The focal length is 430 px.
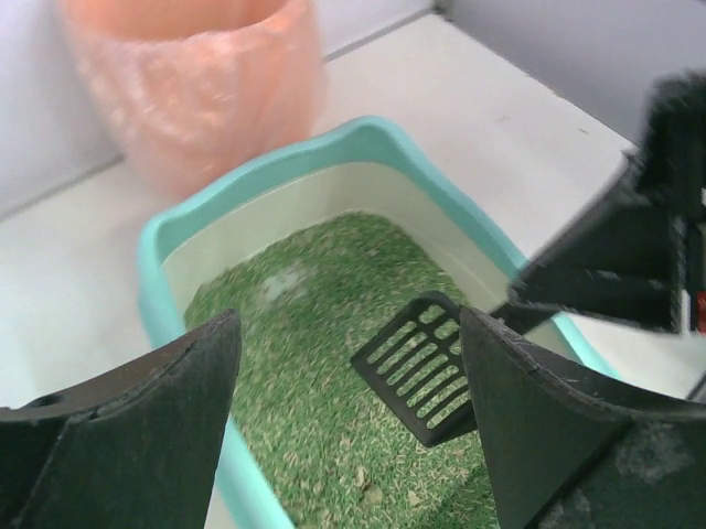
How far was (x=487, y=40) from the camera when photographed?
2.651 ft

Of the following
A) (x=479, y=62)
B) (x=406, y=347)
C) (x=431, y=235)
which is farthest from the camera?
(x=479, y=62)

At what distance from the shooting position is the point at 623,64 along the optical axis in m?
0.672

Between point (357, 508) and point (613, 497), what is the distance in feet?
1.214

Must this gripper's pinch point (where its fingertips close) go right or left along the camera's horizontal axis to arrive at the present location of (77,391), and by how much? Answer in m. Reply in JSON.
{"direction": "left", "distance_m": 0.050}

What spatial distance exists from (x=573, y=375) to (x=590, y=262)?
0.448ft

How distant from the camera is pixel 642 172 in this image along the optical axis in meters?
0.172

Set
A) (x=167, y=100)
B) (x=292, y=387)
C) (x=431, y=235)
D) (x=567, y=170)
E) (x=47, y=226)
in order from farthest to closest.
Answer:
1. (x=567, y=170)
2. (x=47, y=226)
3. (x=431, y=235)
4. (x=292, y=387)
5. (x=167, y=100)

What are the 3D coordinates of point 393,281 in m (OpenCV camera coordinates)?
(0.044, 0.019, 0.514)

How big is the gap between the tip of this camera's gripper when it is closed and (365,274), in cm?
37.3

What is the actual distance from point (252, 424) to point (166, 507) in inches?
13.82

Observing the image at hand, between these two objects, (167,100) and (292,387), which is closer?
(167,100)

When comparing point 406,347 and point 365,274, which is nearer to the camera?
point 406,347

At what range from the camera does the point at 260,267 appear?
52.6 centimetres

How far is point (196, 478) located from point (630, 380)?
51.0 centimetres

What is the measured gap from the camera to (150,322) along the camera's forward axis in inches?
13.90

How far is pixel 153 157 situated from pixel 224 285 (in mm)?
160

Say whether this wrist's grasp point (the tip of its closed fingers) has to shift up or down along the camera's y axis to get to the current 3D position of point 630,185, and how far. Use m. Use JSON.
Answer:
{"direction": "up", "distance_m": 0.052}

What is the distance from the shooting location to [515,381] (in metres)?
0.098

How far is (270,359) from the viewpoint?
18.56 inches

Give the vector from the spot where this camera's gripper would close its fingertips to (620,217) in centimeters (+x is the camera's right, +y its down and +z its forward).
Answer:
(11.8, -3.9, 3.7)

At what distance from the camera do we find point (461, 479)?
1.348 feet

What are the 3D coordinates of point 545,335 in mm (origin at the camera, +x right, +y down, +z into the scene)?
(170, 63, 384)

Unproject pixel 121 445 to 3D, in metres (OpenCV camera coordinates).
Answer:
(-0.040, 0.031, 0.073)

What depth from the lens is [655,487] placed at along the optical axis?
0.188ft

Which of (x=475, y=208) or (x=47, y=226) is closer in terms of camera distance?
(x=475, y=208)

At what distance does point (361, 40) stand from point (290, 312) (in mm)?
560
